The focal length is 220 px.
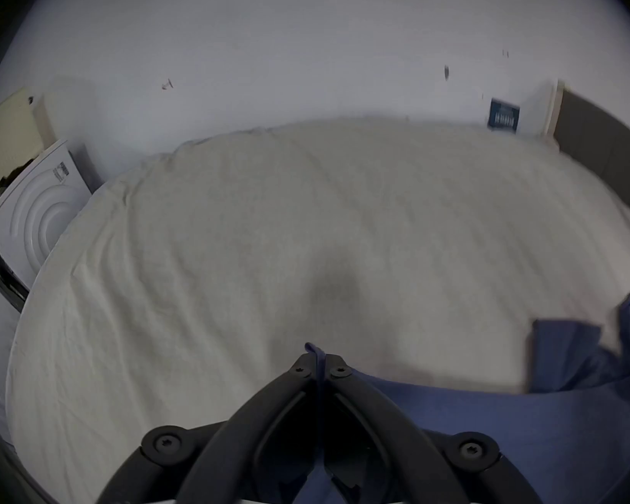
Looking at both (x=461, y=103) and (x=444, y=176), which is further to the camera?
(x=461, y=103)

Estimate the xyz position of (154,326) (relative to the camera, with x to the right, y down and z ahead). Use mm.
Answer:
(-164, 73, 176)

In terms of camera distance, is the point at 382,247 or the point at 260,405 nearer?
the point at 260,405

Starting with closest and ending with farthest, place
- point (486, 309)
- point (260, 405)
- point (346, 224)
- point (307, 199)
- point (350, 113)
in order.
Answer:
point (260, 405) < point (486, 309) < point (346, 224) < point (307, 199) < point (350, 113)

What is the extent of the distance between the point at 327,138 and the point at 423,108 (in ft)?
1.49

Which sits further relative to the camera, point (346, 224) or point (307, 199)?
point (307, 199)

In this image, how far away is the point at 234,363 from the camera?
0.15m

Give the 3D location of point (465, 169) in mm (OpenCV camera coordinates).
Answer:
(273, -154, 320)

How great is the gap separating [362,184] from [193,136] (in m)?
0.75

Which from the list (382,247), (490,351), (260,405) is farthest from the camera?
(382,247)

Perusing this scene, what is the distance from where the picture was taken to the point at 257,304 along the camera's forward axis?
0.19 metres

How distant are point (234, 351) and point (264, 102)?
75.2 cm

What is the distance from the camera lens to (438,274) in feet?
0.61

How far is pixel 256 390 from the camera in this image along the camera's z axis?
0.14m

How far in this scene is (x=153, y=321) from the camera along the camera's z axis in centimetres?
17.9

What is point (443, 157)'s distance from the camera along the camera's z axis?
358 mm

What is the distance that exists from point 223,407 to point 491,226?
0.34 metres

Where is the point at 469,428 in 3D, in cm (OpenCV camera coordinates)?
(11.0, 12.7, 9.5)

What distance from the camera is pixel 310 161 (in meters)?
0.37

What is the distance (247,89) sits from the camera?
1.908ft

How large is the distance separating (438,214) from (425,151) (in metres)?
0.22

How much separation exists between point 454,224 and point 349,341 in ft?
0.62

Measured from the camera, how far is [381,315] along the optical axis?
168 millimetres
